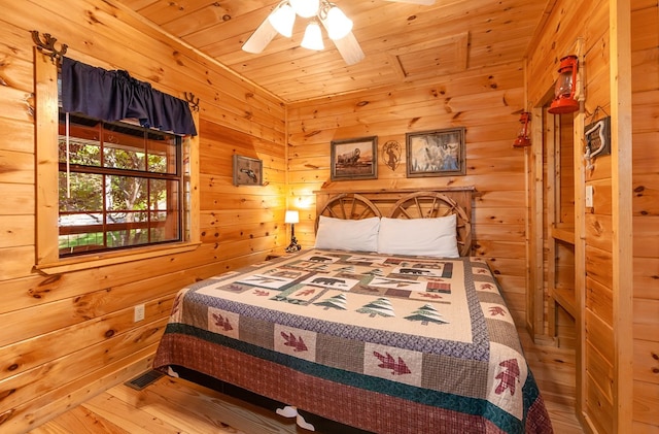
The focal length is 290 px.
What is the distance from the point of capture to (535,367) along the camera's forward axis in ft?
6.64

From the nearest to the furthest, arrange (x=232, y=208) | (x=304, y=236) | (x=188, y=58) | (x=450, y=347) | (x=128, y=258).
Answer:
(x=450, y=347), (x=128, y=258), (x=188, y=58), (x=232, y=208), (x=304, y=236)

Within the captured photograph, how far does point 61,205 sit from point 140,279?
67 cm

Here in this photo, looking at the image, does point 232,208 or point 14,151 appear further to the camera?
point 232,208

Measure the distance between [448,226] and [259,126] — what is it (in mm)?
2336

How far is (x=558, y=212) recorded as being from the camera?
91.8 inches

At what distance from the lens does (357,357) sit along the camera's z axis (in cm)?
116

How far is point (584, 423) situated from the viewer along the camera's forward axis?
1460 mm

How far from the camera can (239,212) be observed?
307 centimetres

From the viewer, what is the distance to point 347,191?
341cm

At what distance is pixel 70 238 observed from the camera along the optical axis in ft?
5.94

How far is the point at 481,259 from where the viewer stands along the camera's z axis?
103 inches

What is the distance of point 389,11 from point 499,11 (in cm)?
78

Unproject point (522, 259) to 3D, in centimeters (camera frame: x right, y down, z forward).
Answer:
(184, 40, 276)

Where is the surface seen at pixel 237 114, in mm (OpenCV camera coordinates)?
(-966, -1069, 3031)

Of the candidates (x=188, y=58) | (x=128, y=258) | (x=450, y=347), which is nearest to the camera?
(x=450, y=347)

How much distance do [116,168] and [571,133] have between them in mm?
3558

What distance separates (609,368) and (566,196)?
1602 millimetres

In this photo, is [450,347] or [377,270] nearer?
[450,347]

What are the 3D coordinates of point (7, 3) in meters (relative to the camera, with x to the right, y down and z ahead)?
(-1.62, -1.08, 1.46)

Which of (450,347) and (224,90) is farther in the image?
(224,90)

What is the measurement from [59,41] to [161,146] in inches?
33.9

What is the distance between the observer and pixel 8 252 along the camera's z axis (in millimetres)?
1469
